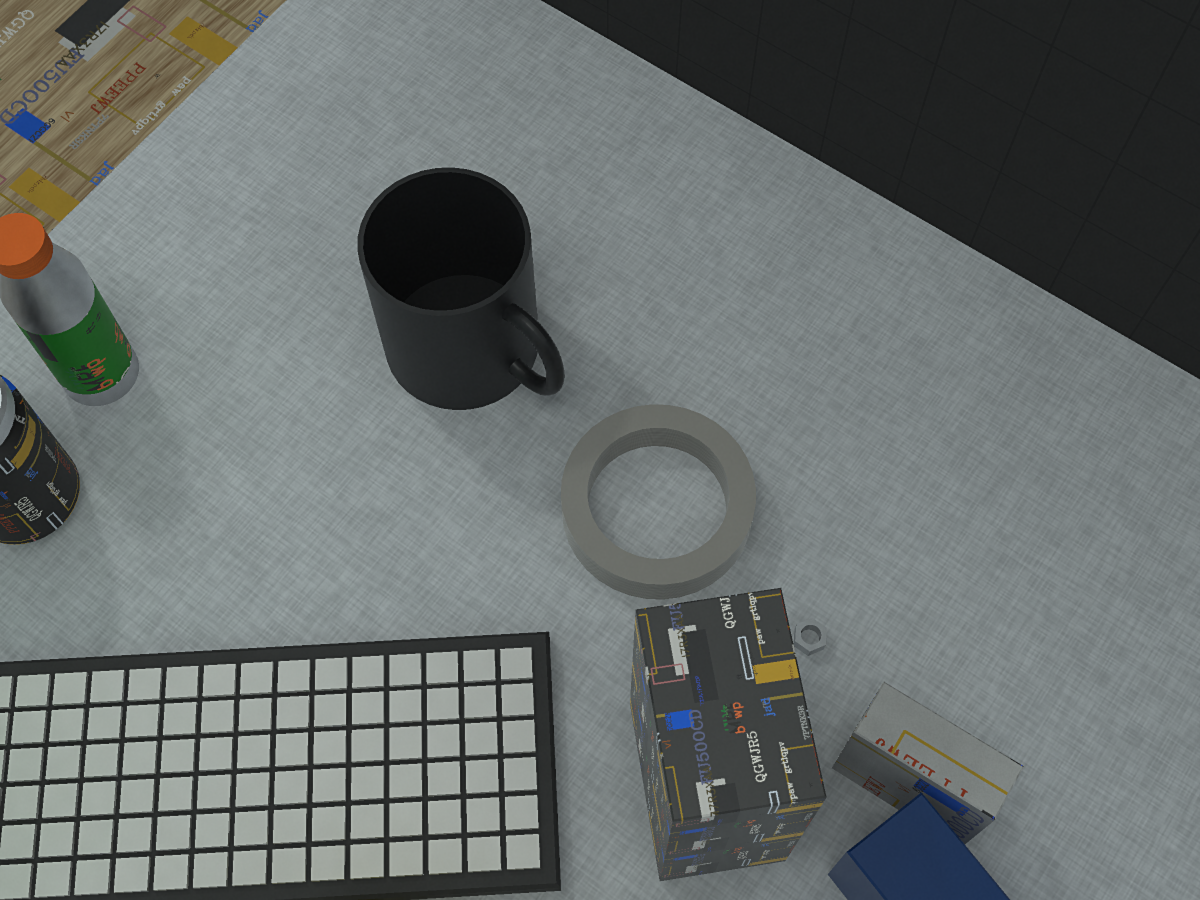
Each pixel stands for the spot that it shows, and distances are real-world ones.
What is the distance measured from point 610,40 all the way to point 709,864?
20.43 inches

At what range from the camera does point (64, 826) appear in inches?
29.56

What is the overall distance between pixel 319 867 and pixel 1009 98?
1.704 feet

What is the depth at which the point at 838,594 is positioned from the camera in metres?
0.817

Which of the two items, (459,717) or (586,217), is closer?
(459,717)

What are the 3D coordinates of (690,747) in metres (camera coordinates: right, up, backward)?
(0.037, -0.122, -0.626)

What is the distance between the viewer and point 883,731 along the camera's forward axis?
0.709 metres

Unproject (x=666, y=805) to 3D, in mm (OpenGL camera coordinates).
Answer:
(28, -148, -635)

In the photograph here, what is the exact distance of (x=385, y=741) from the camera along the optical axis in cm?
77.1

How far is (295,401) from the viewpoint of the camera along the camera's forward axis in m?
0.865

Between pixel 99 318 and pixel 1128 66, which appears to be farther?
pixel 99 318

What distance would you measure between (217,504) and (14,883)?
218 millimetres

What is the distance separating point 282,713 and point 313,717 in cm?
1.6

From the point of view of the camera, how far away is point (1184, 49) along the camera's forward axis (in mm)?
692

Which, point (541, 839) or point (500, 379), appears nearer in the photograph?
point (541, 839)

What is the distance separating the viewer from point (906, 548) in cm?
82.8

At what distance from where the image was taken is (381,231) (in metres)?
0.812
